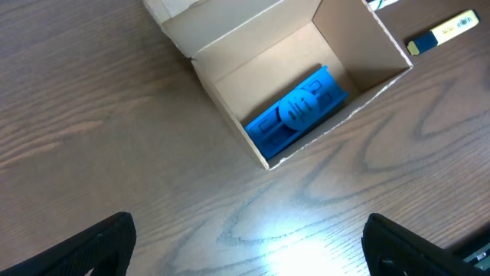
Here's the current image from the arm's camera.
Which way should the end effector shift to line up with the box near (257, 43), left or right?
I'd say right.
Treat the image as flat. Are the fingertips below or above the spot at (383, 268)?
In the image, the fingertips are above the spot at (383, 268).
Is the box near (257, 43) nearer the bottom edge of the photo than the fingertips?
No.
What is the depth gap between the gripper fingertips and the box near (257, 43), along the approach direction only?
28cm in the pointing direction.
